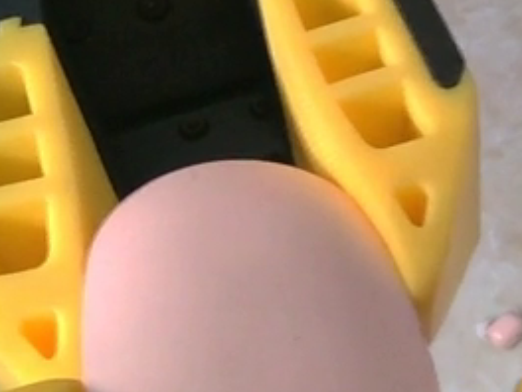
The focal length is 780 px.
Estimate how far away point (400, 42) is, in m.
0.119
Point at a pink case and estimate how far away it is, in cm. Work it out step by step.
Location: (261, 333)
Opposite edges: (84, 376), (435, 376)
Apparent size = 435 − 84 = 351 px
Physical size ≈ 4.0 cm
Depth = focal length × physical size / apparent size = 780 × 4.0 / 351 = 8.9 cm
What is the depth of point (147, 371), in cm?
8.5
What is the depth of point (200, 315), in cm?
8.9
